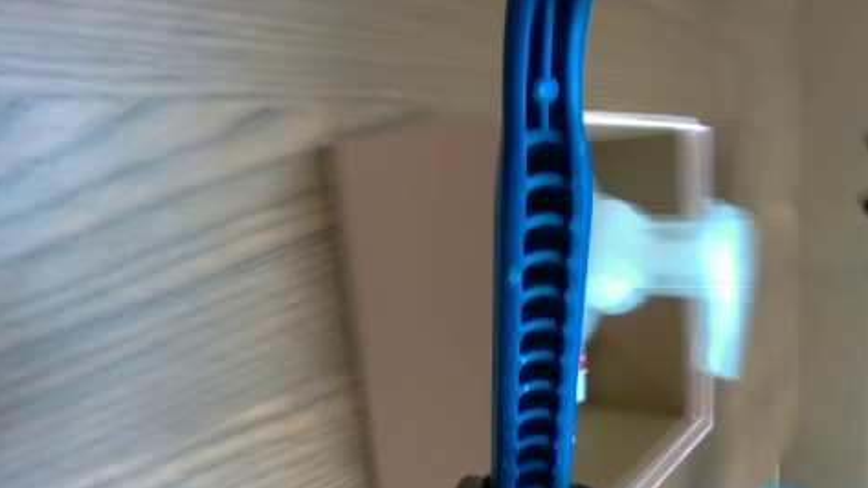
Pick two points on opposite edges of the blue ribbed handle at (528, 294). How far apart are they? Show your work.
Actual size ≈ 1.1 cm
Edge pixels: (495, 293), (582, 296)
Apparent size = √((582 - 495)² + (296 - 293)²) = 87 px
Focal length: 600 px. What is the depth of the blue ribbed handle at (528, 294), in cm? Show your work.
Distance = focal length × actual size / apparent size = 600 × 1.1 / 87 = 7.6 cm
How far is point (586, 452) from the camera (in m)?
0.351
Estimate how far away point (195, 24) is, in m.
0.213
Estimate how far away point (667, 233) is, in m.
0.207
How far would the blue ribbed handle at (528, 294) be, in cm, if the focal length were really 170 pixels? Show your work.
Distance = focal length × actual size / apparent size = 170 × 1.1 / 87 = 2.1 cm
